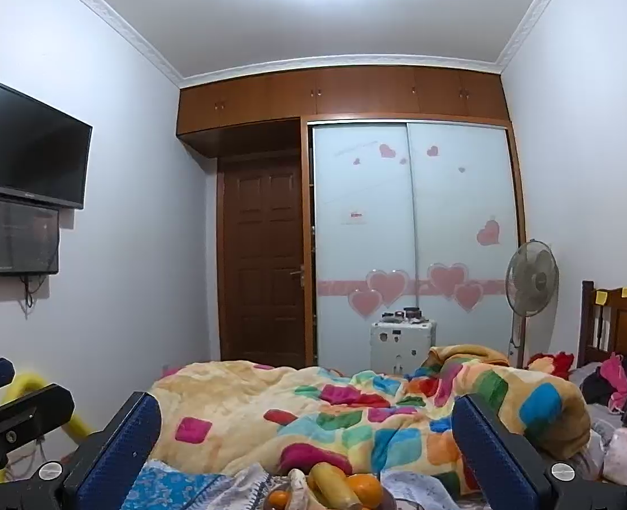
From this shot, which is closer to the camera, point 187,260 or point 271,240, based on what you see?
point 187,260

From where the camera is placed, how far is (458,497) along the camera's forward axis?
1.904 feet

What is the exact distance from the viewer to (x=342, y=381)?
127.5cm

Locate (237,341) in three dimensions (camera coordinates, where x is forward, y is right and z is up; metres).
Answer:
(3.038, -0.690, -0.767)

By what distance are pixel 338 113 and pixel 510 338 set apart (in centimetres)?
198.4

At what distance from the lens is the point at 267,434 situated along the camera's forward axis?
2.510 feet

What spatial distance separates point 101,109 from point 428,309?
2402mm

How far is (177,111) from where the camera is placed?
2.562 meters

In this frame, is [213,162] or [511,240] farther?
[213,162]

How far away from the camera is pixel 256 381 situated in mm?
1156

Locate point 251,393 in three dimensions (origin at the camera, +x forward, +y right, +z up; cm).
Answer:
(106.8, -20.2, -44.7)

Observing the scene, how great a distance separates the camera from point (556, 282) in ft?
5.509

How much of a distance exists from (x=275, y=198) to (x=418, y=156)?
1320 mm

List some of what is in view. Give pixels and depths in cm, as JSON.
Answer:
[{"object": "standing fan", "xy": [532, 279], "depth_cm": 165.5}, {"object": "television", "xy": [26, 146], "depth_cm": 103.0}, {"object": "smaller orange", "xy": [279, 500], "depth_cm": 40.4}]

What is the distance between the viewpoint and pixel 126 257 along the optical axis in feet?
6.264

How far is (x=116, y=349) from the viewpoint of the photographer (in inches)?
67.94

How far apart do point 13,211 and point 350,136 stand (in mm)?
2123

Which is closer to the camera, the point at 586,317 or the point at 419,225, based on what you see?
the point at 586,317
